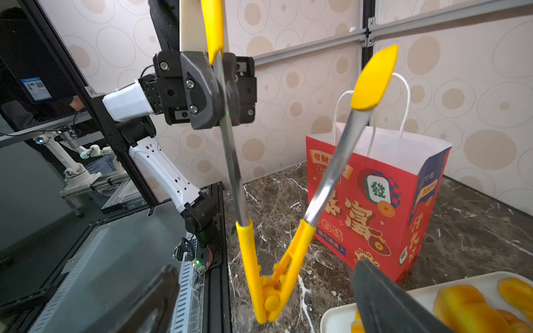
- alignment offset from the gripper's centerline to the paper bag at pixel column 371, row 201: right: 6.8 in / down: 3.9 in
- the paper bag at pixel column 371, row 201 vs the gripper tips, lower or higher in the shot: higher
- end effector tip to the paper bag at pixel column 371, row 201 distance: 10.9 in
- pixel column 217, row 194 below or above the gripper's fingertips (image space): above
